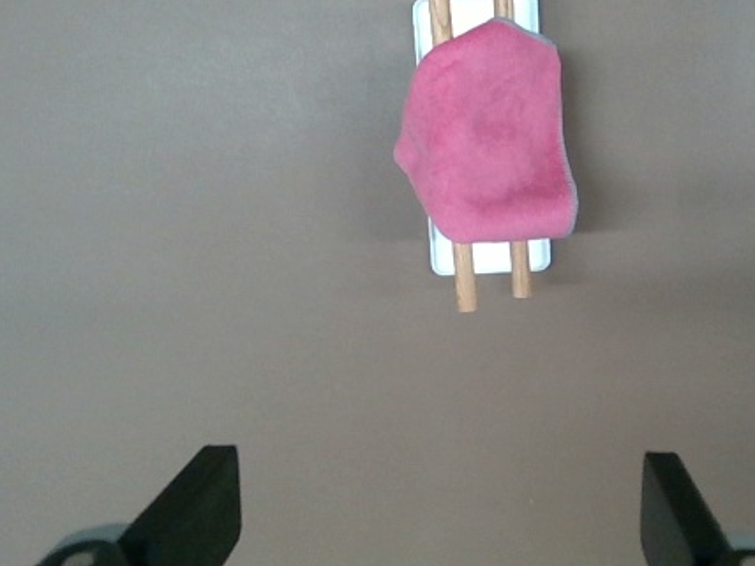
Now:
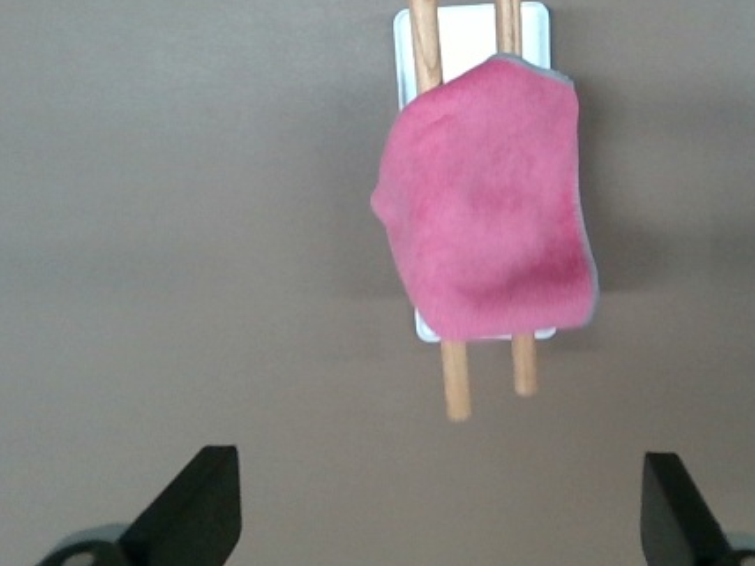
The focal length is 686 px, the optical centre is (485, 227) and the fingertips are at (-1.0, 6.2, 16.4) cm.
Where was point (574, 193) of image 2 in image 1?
[558, 133]
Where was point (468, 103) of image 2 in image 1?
[472, 52]
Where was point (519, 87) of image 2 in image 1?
[512, 43]
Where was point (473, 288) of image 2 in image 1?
[478, 199]
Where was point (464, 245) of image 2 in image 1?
[470, 164]
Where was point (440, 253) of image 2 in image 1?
[451, 169]
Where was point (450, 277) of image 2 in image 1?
[459, 189]
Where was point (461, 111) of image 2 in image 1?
[467, 58]
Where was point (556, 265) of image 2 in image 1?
[544, 186]
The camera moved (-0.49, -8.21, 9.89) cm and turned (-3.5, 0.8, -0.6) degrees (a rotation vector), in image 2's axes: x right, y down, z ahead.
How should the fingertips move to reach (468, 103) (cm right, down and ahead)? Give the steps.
In image 1: (472, 52)
Lens distortion: small
Corrected for the turn = (472, 52) rotated by (3.5, -0.8, 0.6) degrees = (464, 6)
Disparity in y = 6 − 103 = -97 px
Pixels from centre = 6 − 227 = -221 px
Depth = (focal length × move down − pixels from centre × move ahead) / disparity = (686 × (-8.21) − (-221) × 9.89) / (-97) = (-5632.06 − (-2185.69)) / (-97) = -3446.37 / (-97) = 35.5 cm
Right of the camera = (x − centre x) × depth / focal length = (468 − 485) × 35.5 / 686 = -0.9 cm
Down from the camera = (y − centre y) × depth / focal length = (103 − 227) × 35.5 / 686 = -6.4 cm
Offset = (right, down, depth) − fingertips = (-0.9, -6.4, 35.5) − (-1.0, 6.2, 16.4) = (0.1, -12.6, 19.1) cm
If I closed now, would that point be between the fingertips? no
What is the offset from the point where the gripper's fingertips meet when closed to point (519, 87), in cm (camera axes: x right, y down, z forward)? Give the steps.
In image 1: (512, 43)
Lens distortion: small
Corrected for the turn = (512, 43) rotated by (3.5, -0.8, 0.6) degrees = (505, -2)
Disparity in y = -2 − 87 = -89 px
Pixels from centre = -2 − 227 = -229 px
Depth = (focal length × move down − pixels from centre × move ahead) / disparity = (686 × (-8.21) − (-229) × 9.89) / (-89) = (-5632.06 − (-2264.81)) / (-89) = -3367.25 / (-89) = 37.8 cm
Right of the camera = (x − centre x) × depth / focal length = (519 − 485) × 37.8 / 686 = 1.9 cm
Down from the camera = (y − centre y) × depth / focal length = (87 − 227) × 37.8 / 686 = -7.7 cm
Offset = (right, down, depth) − fingertips = (1.9, -7.7, 37.8) − (-1.0, 6.2, 16.4) = (2.9, -13.9, 21.4) cm
If I closed now, would that point be between the fingertips? no
